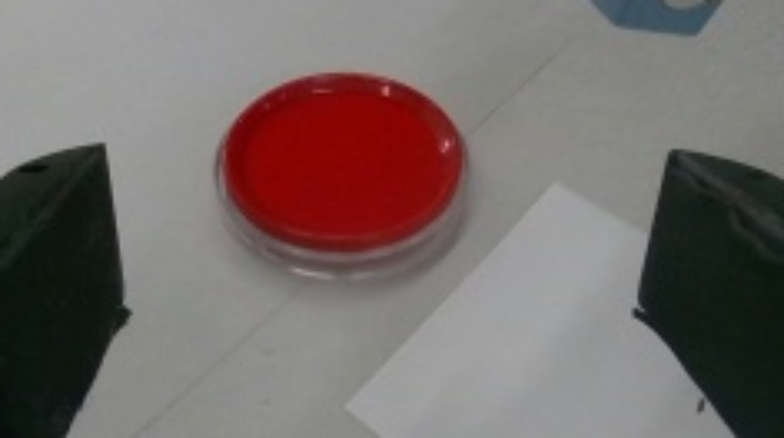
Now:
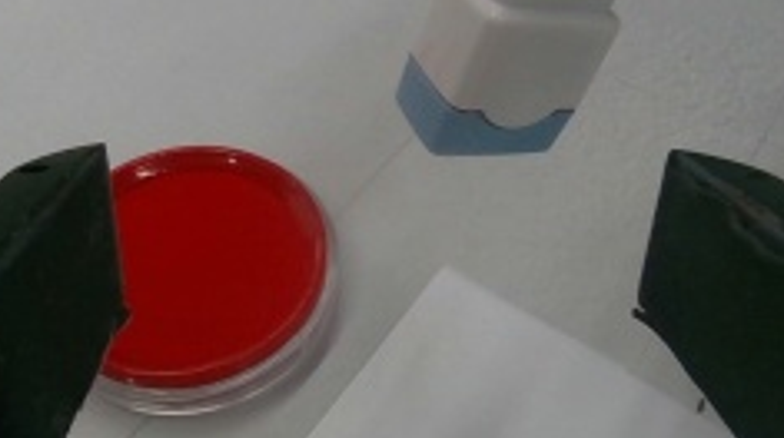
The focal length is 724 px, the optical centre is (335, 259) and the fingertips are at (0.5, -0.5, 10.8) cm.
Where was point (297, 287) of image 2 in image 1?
[434, 185]
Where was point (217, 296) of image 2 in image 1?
[365, 187]
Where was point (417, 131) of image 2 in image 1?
[602, 11]
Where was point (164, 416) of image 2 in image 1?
[320, 278]
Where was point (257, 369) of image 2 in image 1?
[401, 242]
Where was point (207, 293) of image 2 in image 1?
[357, 184]
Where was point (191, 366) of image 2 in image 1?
[343, 235]
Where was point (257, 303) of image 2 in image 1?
[400, 194]
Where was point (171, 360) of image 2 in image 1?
[326, 229]
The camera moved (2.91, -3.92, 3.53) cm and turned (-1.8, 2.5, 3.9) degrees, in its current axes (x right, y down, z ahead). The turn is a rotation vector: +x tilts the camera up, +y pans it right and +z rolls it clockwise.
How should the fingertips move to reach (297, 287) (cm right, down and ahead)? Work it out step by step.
In image 1: (434, 185)
Lens distortion: small
Corrected for the turn = (434, 185) rotated by (1.8, -2.5, -3.9) degrees = (396, 157)
Parallax in y = 157 − 287 = -130 px
Pixels from centre = 157 − 259 = -102 px
Depth = (focal length × move down − pixels from centre × move ahead) / parallax = (724 × (-3.92) − (-102) × 3.53) / (-130) = (-2838.08 − (-360.06)) / (-130) = -2478.02 / (-130) = 19.1 cm
Right of the camera = (x − centre x) × depth / focal length = (297 − 335) × 19.1 / 724 = -1.0 cm
Down from the camera = (y − centre y) × depth / focal length = (287 − 259) × 19.1 / 724 = 0.7 cm
From the fingertips = (right, down, depth) − fingertips = (-1.0, 0.7, 19.1) − (0.5, -0.5, 10.8) = (-1.5, 1.2, 8.3) cm
If I closed now, would that point be between the fingertips? no
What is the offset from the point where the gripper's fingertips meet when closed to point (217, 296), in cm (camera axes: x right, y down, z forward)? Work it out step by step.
In image 1: (365, 187)
Lens distortion: small
Corrected for the turn = (365, 187) rotated by (1.8, -2.5, -3.9) degrees = (328, 163)
Parallax in y = 163 − 296 = -133 px
Pixels from centre = 163 − 259 = -96 px
Depth = (focal length × move down − pixels from centre × move ahead) / parallax = (724 × (-3.92) − (-96) × 3.53) / (-133) = (-2838.08 − (-338.88)) / (-133) = -2499.2 / (-133) = 18.8 cm
Right of the camera = (x − centre x) × depth / focal length = (217 − 335) × 18.8 / 724 = -3.1 cm
Down from the camera = (y − centre y) × depth / focal length = (296 − 259) × 18.8 / 724 = 1.0 cm
From the fingertips = (right, down, depth) − fingertips = (-3.1, 1.0, 18.8) − (0.5, -0.5, 10.8) = (-3.6, 1.5, 8.0) cm
If I closed now, would that point be between the fingertips? no
